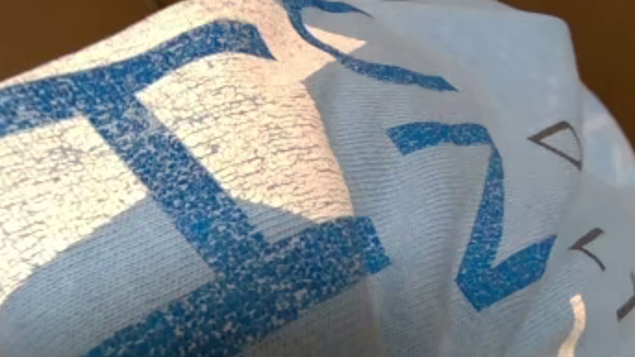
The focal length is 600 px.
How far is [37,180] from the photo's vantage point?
58mm

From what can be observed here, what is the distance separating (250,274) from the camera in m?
0.059

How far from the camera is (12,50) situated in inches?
14.09

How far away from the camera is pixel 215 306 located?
5.7 cm

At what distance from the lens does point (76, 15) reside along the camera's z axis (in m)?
0.385

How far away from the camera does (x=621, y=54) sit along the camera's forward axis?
28.1 centimetres

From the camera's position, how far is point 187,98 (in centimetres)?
6.6

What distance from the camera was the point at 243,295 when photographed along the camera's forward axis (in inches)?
2.29

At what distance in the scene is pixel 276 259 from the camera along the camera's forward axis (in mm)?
60
